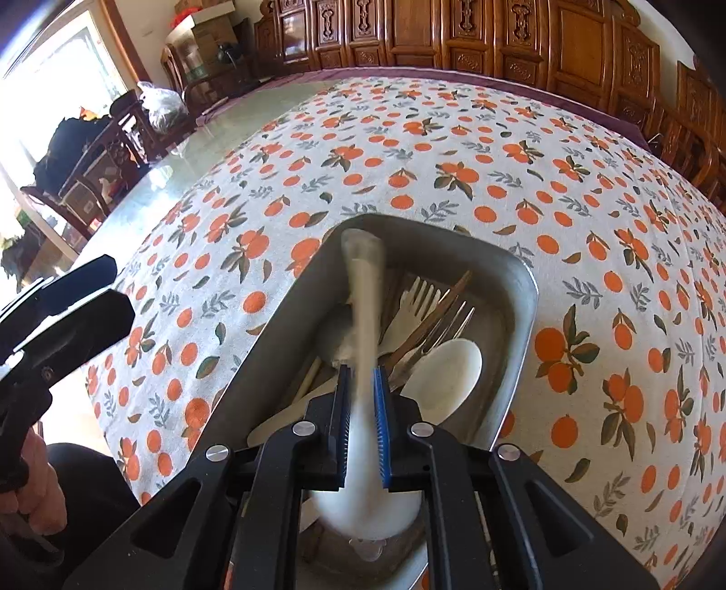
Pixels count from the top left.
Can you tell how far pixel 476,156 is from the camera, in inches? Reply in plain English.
Pixel 476,156 is at a depth of 10.5in.
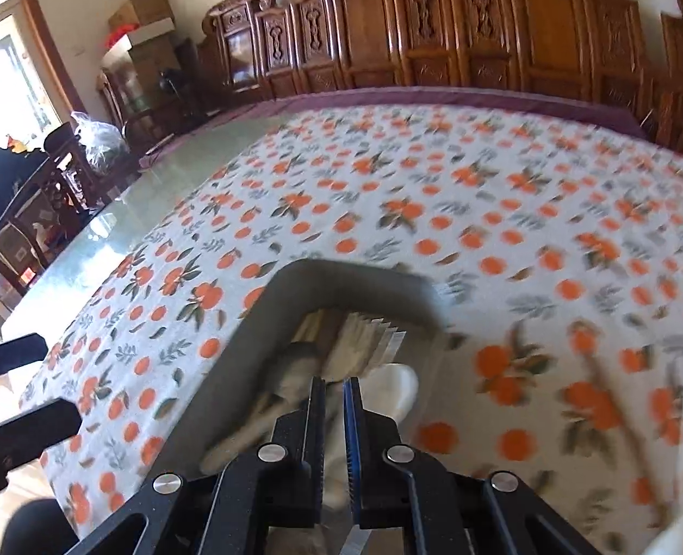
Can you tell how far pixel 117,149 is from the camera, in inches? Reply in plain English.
Pixel 117,149 is at a depth of 56.2in.
